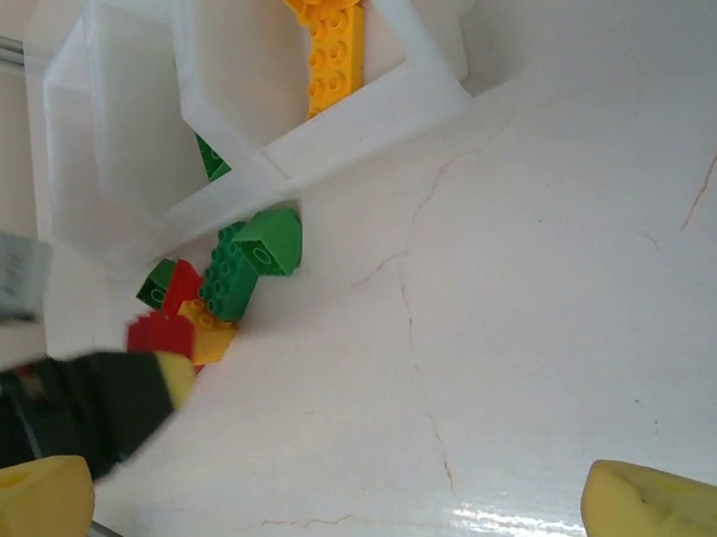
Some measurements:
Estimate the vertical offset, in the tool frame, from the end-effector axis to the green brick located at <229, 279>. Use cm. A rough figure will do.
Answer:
down: 6 cm
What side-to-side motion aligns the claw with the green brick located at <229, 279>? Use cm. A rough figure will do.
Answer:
left: 7 cm
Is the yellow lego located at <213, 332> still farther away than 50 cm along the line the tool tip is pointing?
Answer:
no
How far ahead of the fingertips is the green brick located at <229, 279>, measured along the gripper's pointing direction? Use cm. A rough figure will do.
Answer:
24 cm
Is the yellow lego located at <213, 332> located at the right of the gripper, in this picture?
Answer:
no
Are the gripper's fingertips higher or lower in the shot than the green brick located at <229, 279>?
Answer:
lower
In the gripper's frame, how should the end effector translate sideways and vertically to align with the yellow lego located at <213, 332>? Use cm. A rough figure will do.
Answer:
left: 9 cm, down: 10 cm
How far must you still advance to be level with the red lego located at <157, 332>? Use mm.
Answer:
191 mm
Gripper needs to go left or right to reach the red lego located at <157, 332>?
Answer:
left
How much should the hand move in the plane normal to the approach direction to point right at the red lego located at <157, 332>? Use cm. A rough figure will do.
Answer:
left: 11 cm, down: 8 cm
